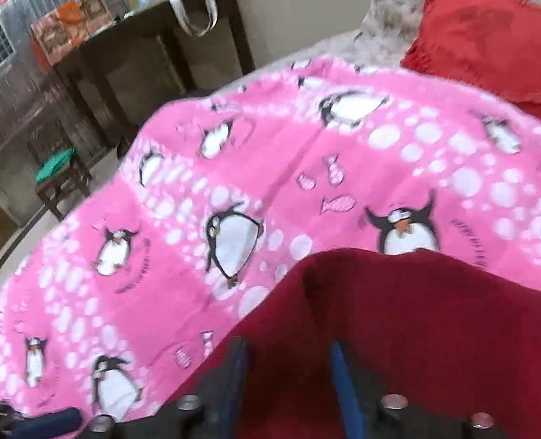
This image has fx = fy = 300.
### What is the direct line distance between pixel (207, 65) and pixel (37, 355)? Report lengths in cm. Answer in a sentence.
My estimate is 202.4 cm.

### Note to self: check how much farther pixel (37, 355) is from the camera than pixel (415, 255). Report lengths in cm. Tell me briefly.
Around 8.1 cm deeper.

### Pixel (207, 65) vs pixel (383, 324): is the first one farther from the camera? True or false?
True.

